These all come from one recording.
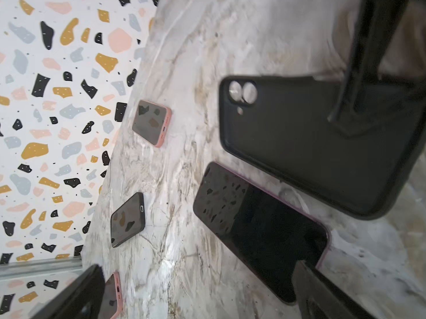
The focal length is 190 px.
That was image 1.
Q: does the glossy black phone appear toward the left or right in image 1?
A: left
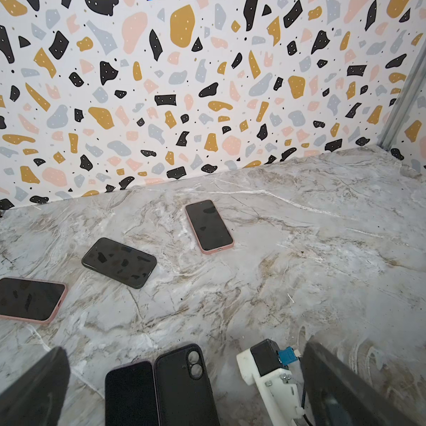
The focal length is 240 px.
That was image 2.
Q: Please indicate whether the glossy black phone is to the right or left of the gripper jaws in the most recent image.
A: left
